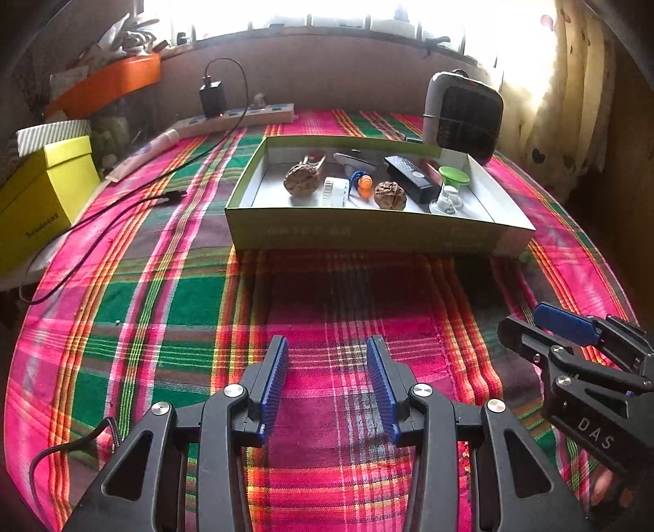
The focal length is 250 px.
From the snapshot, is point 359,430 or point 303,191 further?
point 303,191

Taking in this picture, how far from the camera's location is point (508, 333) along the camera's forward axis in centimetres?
11.9

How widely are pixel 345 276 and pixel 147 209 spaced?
22.3cm

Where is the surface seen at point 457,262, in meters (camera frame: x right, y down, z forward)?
(0.098, -0.012, 0.171)

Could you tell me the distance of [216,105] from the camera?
353 mm

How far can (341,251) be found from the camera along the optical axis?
0.562 ft

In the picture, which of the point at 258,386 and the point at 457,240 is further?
the point at 457,240

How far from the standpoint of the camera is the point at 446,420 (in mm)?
61

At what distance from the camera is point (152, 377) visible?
0.359 feet

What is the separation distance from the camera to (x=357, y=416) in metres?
0.11

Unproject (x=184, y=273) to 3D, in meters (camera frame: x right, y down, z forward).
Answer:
(-0.101, -0.003, 0.158)

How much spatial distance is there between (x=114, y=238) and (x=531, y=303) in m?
0.38

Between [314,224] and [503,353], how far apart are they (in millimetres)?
146

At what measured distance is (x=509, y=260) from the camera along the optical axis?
177mm

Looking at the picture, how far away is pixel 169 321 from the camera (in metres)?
0.13

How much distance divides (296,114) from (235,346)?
1.596ft

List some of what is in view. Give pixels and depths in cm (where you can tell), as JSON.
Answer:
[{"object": "white power strip", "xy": [249, 119], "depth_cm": 37.2}, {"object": "tray", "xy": [368, 233], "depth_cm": 16.0}, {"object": "yellow cardboard box", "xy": [44, 192]}, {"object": "dull brown wall", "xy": [327, 77], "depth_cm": 45.3}, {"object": "tabletop", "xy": [163, 295], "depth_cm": 14.6}]

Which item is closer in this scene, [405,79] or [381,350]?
[381,350]
